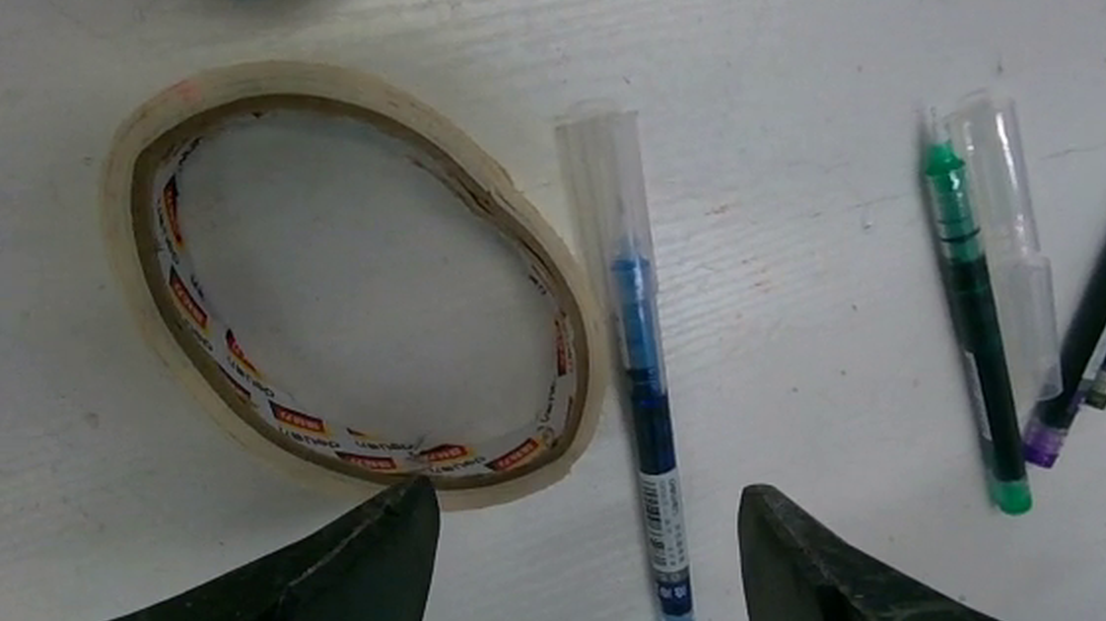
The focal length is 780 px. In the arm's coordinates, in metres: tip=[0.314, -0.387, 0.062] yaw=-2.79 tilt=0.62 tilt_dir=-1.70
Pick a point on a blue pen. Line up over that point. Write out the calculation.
Blue pen: pixel (645, 407)
Where the gripper would land: (551, 446)
Offset right in the picture ~ 0.024 m
Offset up in the picture ~ 0.005 m
Picture right, in the arm's axes = (cos(yaw), sin(yaw)) = (cos(-2.79), sin(-2.79)) = (-0.939, -0.344)
Picture up, in the arm's axes = (-sin(yaw), cos(yaw)) = (0.344, -0.939)
Move = offset right * picture right + offset up * picture up = 0.024 * (-0.939, -0.344) + 0.005 * (0.344, -0.939) = (-0.021, -0.013) m
Target = tip + move = (0.314, -0.387) + (-0.021, -0.013) = (0.293, -0.400) m
Length of the move = sqrt((-0.021)**2 + (-0.013)**2) = 0.025 m
Already lined up (within 0.02 m)? 0.025 >= 0.02, so no
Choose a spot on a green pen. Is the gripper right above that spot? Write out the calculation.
Green pen: pixel (976, 345)
Where the gripper would land: (551, 446)
Offset right in the picture ~ 0.118 m
Offset up in the picture ~ 0.013 m
Picture right, in the arm's axes = (cos(yaw), sin(yaw)) = (cos(-2.79), sin(-2.79)) = (-0.939, -0.344)
Picture up, in the arm's axes = (-sin(yaw), cos(yaw)) = (0.344, -0.939)
Move = offset right * picture right + offset up * picture up = 0.118 * (-0.939, -0.344) + 0.013 * (0.344, -0.939) = (-0.106, -0.053) m
Target = tip + move = (0.314, -0.387) + (-0.106, -0.053) = (0.208, -0.440) m
Length of the move = sqrt((-0.106)**2 + (-0.053)**2) = 0.119 m
Lined up (within 0.02 m)? 0.119 >= 0.02, so no
